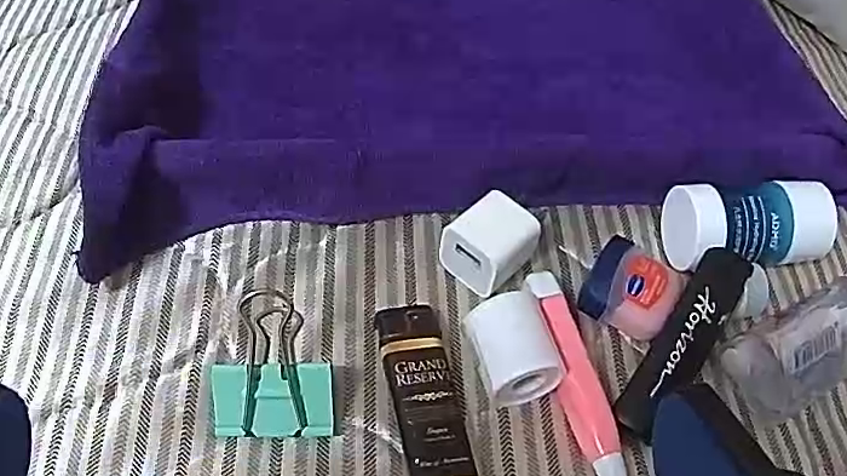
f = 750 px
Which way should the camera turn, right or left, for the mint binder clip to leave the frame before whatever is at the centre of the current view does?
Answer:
right
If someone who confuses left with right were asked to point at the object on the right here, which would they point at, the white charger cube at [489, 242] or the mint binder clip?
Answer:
the mint binder clip
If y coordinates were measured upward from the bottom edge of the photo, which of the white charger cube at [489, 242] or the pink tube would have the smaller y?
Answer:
the pink tube
